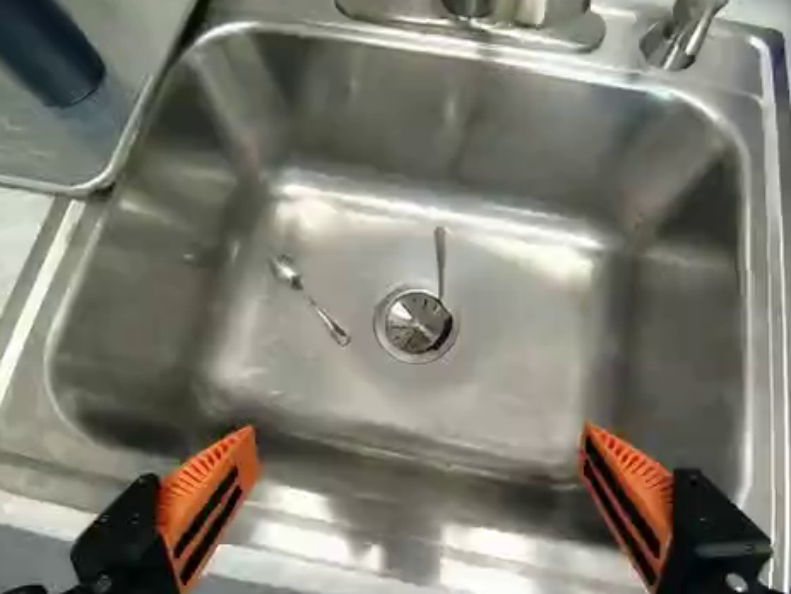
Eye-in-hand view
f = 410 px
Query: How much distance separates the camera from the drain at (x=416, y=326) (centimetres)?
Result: 41.6 centimetres
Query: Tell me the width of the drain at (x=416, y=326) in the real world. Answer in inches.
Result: 3.2 inches
